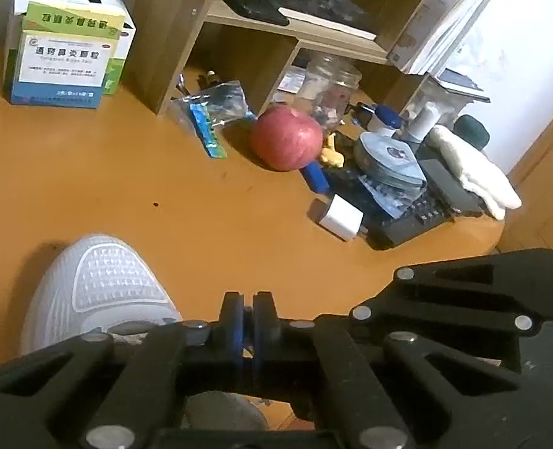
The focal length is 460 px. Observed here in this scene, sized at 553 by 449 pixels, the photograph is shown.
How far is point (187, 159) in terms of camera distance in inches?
19.45

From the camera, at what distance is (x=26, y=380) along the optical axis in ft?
0.246

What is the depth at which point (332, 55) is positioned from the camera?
23.66 inches

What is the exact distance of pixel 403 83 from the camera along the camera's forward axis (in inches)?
32.43

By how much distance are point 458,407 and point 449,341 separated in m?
0.104

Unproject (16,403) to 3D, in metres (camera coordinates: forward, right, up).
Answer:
(0.062, -0.041, -0.030)

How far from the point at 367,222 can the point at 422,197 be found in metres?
0.144

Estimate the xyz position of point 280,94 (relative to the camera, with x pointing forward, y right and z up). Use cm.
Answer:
(60.5, 0.7, 17.6)

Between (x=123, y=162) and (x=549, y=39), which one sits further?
(x=549, y=39)

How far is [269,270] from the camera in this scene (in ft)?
1.449

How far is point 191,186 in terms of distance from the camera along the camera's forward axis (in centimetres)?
46.8

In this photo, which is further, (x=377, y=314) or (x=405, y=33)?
(x=405, y=33)

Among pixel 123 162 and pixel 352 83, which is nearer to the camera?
pixel 123 162

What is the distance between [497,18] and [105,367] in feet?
4.347

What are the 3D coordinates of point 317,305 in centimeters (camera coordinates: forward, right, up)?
(44.0, 4.0, -7.8)

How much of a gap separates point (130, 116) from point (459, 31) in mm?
542

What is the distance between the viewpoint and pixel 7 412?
5.8cm

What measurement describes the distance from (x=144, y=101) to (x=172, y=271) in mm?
247

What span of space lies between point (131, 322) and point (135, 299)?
0.020m

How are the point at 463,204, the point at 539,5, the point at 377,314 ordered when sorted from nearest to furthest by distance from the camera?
1. the point at 377,314
2. the point at 463,204
3. the point at 539,5

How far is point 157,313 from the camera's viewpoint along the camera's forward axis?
0.277m

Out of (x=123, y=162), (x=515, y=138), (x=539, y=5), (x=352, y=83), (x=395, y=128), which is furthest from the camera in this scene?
(x=515, y=138)

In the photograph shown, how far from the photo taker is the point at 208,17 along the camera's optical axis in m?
0.449
